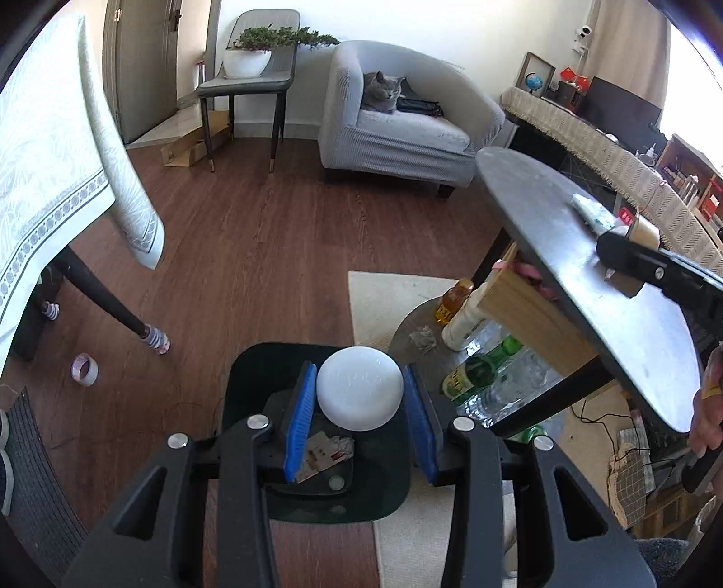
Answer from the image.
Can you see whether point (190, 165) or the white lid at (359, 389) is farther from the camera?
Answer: Farther: point (190, 165)
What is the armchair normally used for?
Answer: It is used for sitting on.
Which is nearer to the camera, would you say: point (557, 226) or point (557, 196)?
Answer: I'd say point (557, 226).
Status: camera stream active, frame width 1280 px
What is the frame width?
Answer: 1280 px
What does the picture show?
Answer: A gripper holds a round white object over a dark bin in a living room, with a grey cat on an armchair, a potted plant on a chair, and bottles beneath a table.
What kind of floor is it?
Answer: Brown wood-look flooring
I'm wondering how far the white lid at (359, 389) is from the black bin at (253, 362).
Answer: About 280 mm apart.
